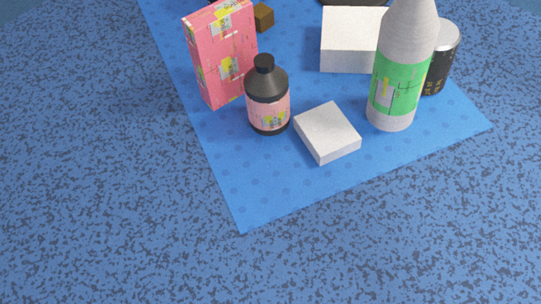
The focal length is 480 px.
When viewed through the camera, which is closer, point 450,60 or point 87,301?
point 87,301

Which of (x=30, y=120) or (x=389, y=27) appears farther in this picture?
(x=30, y=120)

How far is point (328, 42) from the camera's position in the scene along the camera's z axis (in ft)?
2.632

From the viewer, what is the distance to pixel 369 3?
915 mm

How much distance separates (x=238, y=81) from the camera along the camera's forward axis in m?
0.790

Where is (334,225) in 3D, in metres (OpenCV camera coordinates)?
(0.090, 0.103, 0.675)

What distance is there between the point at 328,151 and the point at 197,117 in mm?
232

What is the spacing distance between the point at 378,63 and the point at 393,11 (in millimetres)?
84

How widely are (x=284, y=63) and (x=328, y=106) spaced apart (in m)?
0.147

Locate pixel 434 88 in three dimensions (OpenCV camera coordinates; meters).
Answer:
(0.266, -0.102, 0.777)

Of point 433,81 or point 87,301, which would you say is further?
point 433,81

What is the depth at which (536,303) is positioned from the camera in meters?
0.599

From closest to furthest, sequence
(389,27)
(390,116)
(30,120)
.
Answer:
(389,27) < (390,116) < (30,120)

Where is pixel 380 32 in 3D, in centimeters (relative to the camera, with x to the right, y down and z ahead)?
(14.6, -15.8, 63.4)

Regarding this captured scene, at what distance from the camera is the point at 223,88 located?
0.780 meters

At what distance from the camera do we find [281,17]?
0.928 m

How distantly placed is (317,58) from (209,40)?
9.52 inches

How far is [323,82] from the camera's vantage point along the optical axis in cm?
82.6

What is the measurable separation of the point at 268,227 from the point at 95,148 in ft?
1.044

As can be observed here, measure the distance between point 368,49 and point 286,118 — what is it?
181 mm

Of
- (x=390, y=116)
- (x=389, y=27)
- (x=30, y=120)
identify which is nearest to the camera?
(x=389, y=27)

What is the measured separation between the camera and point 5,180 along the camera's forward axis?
0.752 metres

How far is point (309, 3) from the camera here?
947mm
